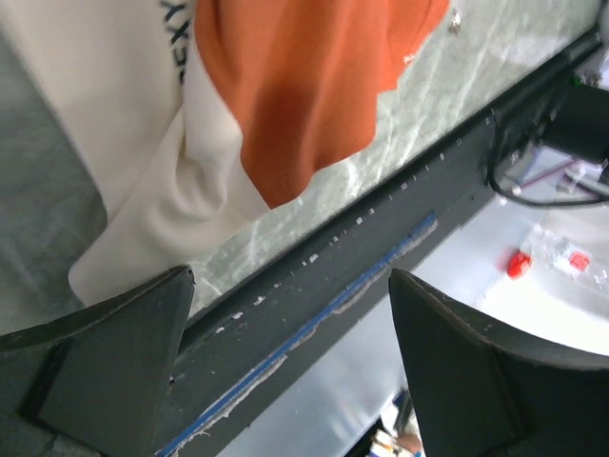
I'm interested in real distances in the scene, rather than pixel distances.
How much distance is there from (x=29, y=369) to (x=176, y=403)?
148mm

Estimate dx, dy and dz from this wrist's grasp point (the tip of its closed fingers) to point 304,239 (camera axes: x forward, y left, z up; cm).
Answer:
(4.9, -0.6, 1.3)

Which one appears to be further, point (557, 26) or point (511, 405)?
point (557, 26)

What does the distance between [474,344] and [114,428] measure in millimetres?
88

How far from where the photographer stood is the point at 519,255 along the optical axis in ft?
2.41

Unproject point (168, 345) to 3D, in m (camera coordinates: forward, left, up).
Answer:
(0.126, 0.046, -0.039)

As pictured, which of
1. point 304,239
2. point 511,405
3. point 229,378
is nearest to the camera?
point 511,405

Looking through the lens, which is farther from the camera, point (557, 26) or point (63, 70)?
point (557, 26)

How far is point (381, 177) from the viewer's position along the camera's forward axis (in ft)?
0.71

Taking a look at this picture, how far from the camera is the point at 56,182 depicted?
10.0cm

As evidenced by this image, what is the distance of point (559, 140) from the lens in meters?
0.34

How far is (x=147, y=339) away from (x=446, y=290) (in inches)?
17.21

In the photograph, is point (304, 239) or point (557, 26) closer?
point (304, 239)

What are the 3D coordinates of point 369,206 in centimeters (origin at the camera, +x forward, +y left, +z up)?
(22.7, -4.0, 1.5)

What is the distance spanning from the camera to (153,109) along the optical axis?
0.11 metres

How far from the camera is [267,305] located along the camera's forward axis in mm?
205

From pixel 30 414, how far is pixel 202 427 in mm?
175

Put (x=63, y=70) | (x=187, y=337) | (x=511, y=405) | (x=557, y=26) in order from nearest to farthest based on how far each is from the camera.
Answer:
(x=511, y=405) < (x=63, y=70) < (x=187, y=337) < (x=557, y=26)

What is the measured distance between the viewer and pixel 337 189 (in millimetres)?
194

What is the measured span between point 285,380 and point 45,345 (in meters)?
0.22

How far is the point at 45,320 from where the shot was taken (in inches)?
4.70

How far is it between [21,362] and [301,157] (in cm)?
10.2

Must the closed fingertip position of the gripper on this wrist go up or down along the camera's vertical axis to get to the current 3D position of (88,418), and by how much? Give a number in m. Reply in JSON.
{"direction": "down", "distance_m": 0.023}

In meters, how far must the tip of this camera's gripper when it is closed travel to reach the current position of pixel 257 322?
0.07

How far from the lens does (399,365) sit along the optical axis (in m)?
0.52

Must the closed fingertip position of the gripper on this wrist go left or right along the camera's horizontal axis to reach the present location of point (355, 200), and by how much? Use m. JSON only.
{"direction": "right", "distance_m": 0.036}

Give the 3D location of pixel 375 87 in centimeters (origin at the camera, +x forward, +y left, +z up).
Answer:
(14.2, -2.8, 5.5)
